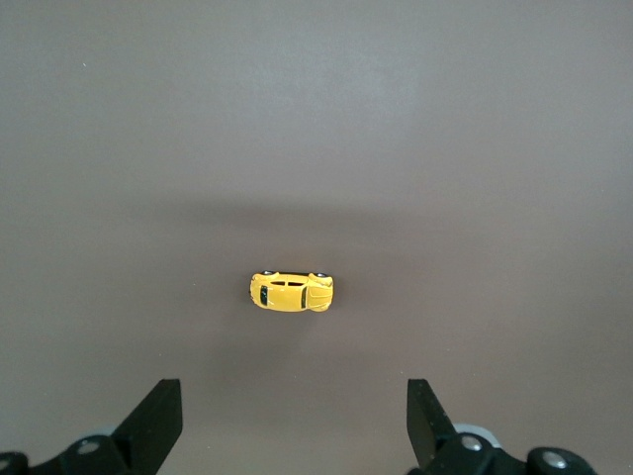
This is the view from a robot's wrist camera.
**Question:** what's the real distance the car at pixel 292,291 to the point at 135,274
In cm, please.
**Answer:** About 21 cm.

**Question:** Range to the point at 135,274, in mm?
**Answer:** I'd say 495 mm.

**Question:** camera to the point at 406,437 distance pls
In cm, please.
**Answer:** I'd estimate 57 cm.

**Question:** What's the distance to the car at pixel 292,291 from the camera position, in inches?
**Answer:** 18 in from the camera.

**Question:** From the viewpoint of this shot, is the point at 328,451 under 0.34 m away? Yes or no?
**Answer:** No.

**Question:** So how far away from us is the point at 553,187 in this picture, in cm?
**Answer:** Around 48 cm.

